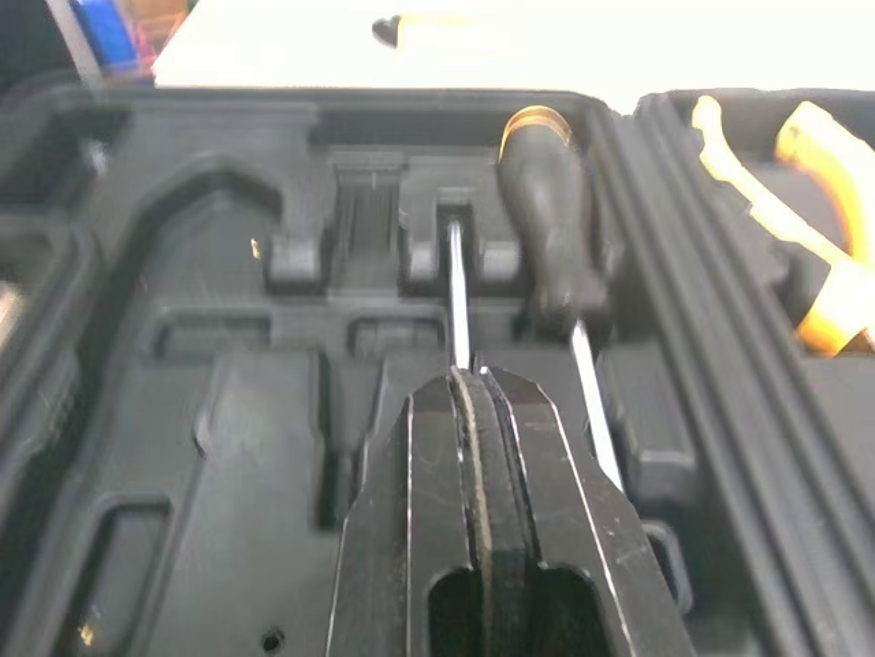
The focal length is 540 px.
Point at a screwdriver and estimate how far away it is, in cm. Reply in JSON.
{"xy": [542, 177], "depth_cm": 15.4}
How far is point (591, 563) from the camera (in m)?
0.056
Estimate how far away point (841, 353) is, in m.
0.125
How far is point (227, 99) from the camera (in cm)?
18.1
